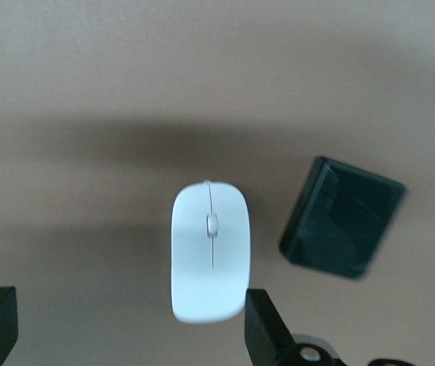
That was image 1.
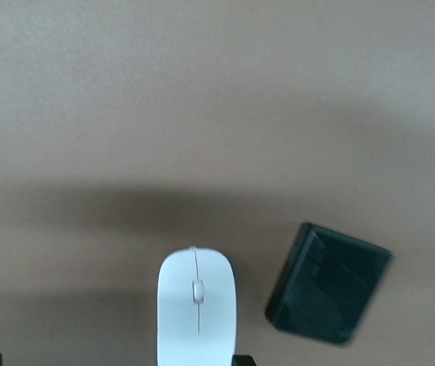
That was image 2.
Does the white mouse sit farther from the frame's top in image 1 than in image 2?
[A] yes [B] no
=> [B]
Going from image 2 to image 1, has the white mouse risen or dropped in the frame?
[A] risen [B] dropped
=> [A]
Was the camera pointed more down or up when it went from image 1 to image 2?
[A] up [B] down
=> [A]
